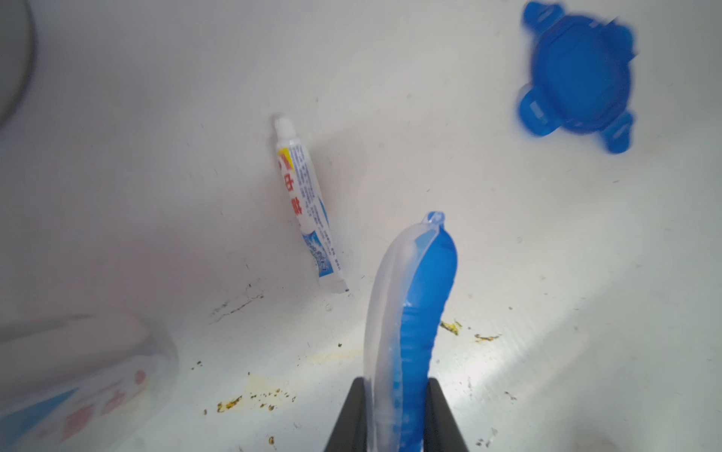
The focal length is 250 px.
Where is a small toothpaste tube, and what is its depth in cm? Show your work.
Position in the image: (307, 202)
Edge pixels: (293, 208), (322, 200)
Size in the image = sqrt((322 - 293)^2 + (208 - 200)^2) = 30 px
Physical size: about 1.9 cm
Distance = focal length * physical size / size in the image = 250 * 1.9 / 30 = 15.8 cm
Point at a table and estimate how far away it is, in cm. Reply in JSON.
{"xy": [251, 398], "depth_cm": 15.3}
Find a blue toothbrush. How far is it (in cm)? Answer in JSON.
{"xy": [414, 297], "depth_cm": 8.6}
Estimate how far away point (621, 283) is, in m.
0.20
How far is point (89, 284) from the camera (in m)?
0.14
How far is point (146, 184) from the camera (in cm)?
14.9
